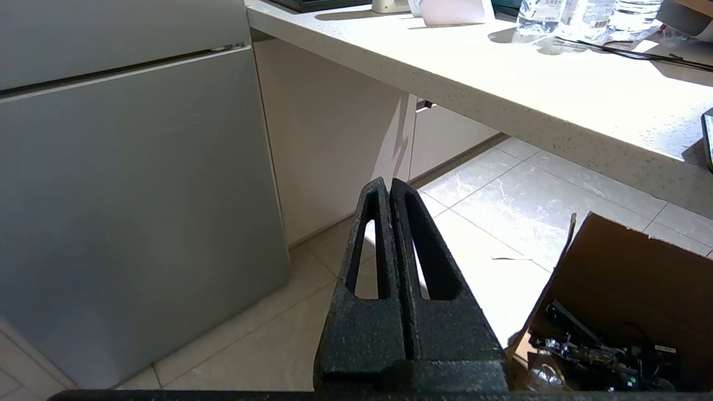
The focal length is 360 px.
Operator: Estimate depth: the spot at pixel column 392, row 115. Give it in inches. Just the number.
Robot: 56.7
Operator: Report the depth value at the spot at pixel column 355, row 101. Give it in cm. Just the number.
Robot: 125.7
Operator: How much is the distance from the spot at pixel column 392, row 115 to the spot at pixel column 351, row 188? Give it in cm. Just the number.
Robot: 33.8
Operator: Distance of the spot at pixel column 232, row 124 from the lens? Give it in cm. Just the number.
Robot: 86.1
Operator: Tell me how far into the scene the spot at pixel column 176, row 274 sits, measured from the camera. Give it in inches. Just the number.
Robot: 37.5
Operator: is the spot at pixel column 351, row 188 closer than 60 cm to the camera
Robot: No.
